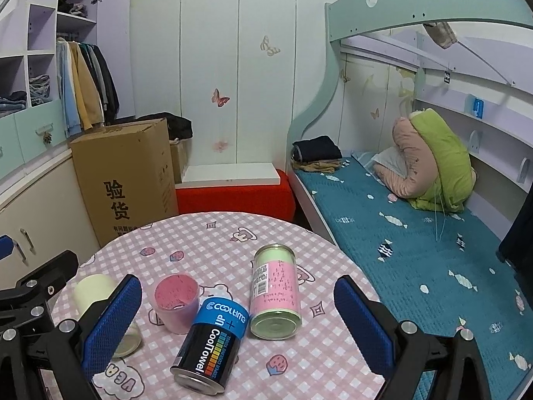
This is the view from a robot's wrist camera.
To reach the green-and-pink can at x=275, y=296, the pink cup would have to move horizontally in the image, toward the right.
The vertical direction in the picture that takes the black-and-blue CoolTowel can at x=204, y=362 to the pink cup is up.
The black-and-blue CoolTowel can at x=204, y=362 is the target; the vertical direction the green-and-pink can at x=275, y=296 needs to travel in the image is down.
